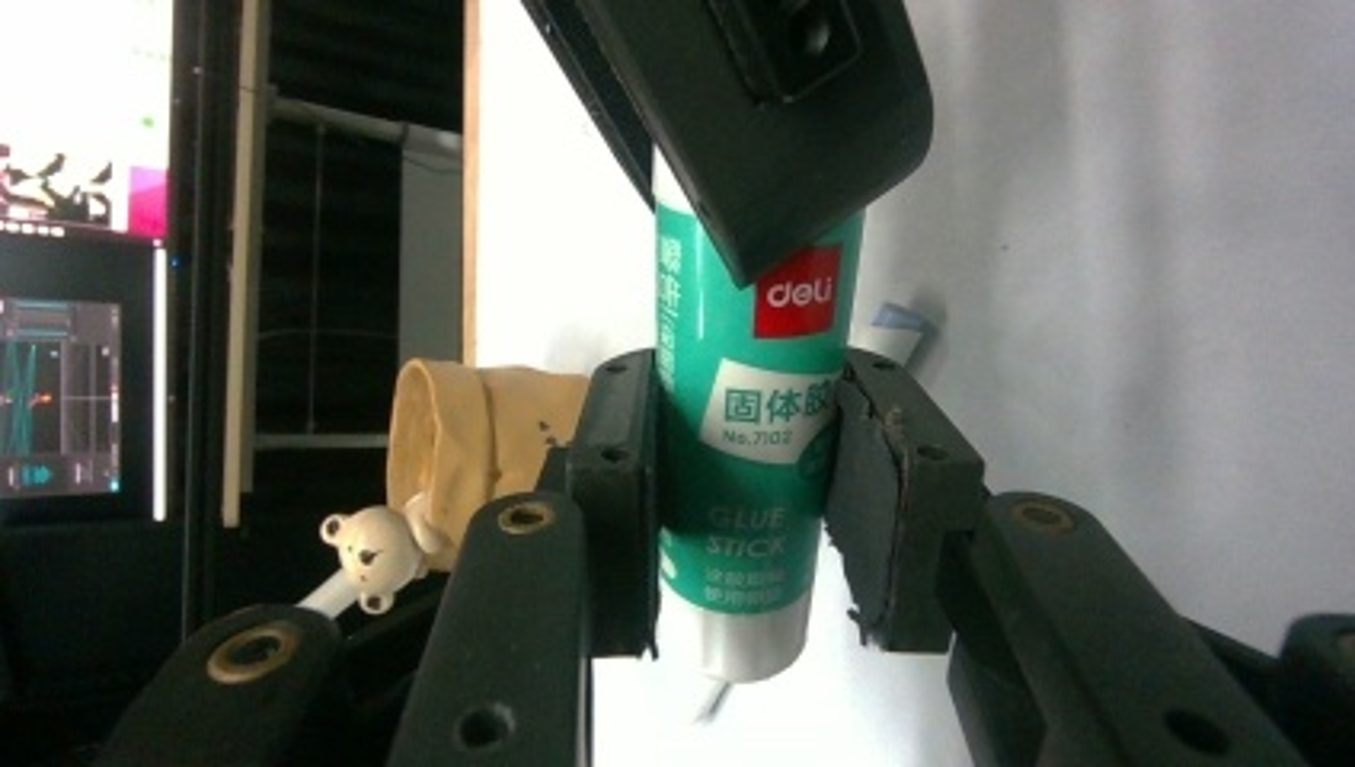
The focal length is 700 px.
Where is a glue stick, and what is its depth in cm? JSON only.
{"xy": [749, 349], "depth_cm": 8.1}
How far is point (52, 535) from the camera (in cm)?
130.7
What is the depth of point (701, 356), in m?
0.08
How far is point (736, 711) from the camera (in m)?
0.21
